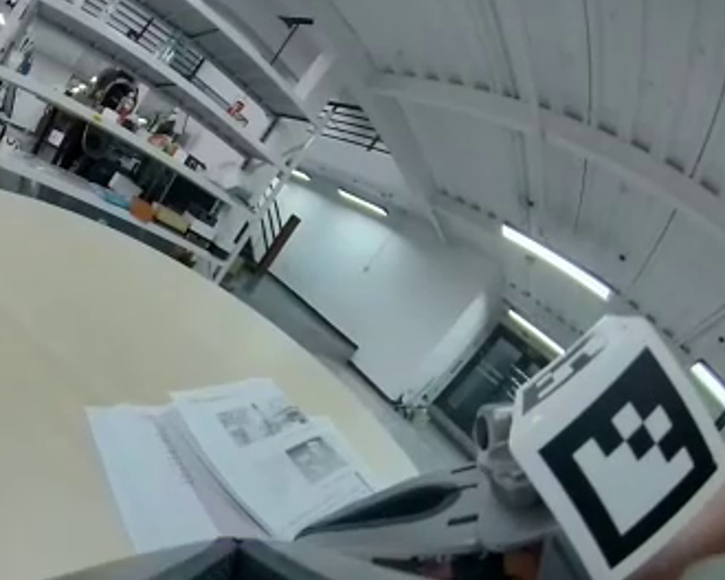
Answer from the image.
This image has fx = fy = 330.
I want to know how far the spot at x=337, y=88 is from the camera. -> 297.0 centimetres
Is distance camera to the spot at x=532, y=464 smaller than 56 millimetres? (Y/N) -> N
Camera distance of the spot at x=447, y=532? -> 12.0 centimetres
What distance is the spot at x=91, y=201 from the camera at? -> 151.1 centimetres
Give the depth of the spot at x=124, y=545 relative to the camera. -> 10.1 centimetres
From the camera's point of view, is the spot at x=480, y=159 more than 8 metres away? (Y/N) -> N
